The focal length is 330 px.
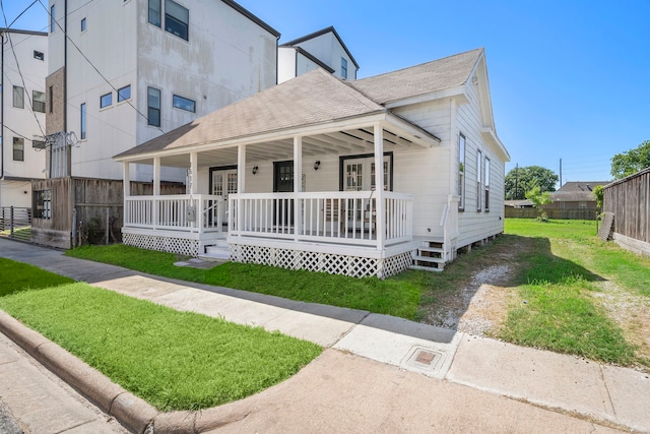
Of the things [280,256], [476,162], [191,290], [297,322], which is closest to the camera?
[297,322]

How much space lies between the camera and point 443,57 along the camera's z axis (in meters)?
10.1

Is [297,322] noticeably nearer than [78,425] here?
No

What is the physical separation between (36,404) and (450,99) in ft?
28.0

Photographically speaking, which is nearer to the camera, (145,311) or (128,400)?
(128,400)

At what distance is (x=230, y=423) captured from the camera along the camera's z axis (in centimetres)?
241

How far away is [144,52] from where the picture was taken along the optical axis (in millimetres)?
12625

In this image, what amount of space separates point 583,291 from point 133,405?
22.0ft

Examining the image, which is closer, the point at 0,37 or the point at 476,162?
the point at 476,162

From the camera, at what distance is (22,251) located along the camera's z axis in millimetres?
11055

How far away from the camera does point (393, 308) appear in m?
4.91

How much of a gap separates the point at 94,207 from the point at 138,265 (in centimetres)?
520

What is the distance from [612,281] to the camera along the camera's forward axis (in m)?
6.42

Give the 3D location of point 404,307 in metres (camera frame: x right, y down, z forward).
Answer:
(1.19, 1.35, 4.91)

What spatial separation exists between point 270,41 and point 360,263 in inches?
650

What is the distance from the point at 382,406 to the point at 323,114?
17.9 feet

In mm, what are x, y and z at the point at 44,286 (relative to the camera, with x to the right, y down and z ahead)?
(-5264, 1295, 6156)

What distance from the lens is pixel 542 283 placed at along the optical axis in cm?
609

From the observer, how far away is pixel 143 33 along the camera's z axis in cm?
1258

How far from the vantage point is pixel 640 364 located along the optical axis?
3.21 m

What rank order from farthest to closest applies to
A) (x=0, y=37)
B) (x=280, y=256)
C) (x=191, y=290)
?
(x=0, y=37) → (x=280, y=256) → (x=191, y=290)

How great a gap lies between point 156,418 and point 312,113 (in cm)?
598

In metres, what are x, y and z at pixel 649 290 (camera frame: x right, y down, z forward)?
(5.47, 1.23, 5.54)
